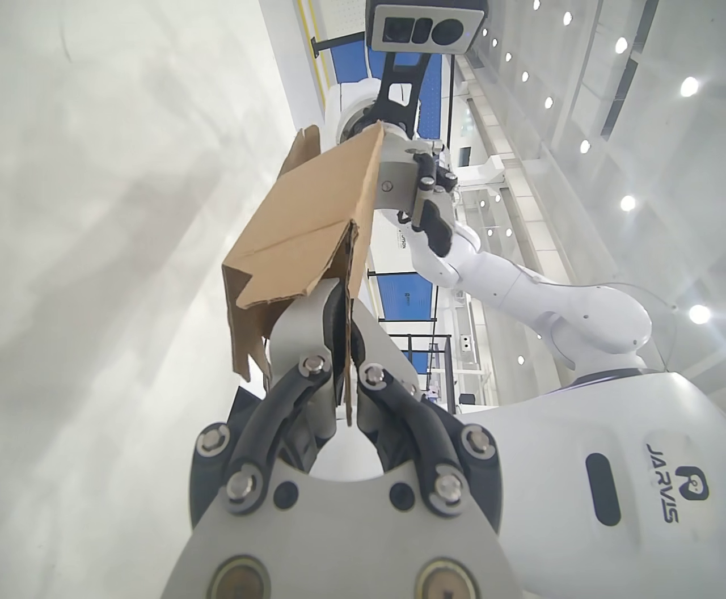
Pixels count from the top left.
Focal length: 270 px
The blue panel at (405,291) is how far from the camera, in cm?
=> Roughly 435.6 centimeters.
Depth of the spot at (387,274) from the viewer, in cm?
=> Roughly 431.0 centimeters.
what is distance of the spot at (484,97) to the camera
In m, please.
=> Roughly 5.699 meters.
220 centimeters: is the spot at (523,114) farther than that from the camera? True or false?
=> True.
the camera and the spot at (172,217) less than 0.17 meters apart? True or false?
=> False.
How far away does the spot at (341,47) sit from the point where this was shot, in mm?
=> Roughly 2156 millimeters.
